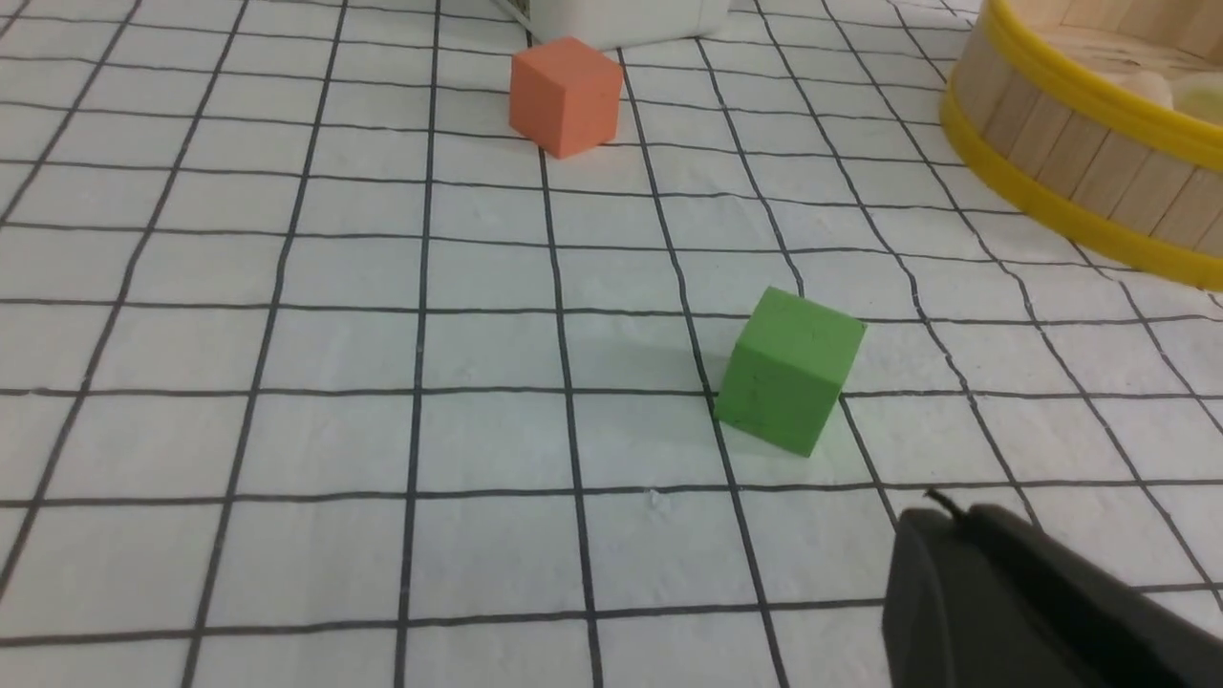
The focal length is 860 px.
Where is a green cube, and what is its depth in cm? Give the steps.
Position in the image: (796, 347)
Opposite edges: (759, 438), (815, 304)
Apparent size = sqrt((815 - 759)^2 + (438 - 304)^2) = 145 px
Real size ≈ 4.7 cm
Distance from the camera = focal length * real size / apparent size = 860 * 4.7 / 145 = 27.9 cm
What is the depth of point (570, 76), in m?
0.37
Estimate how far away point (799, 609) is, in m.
0.24
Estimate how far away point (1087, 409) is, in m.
0.31
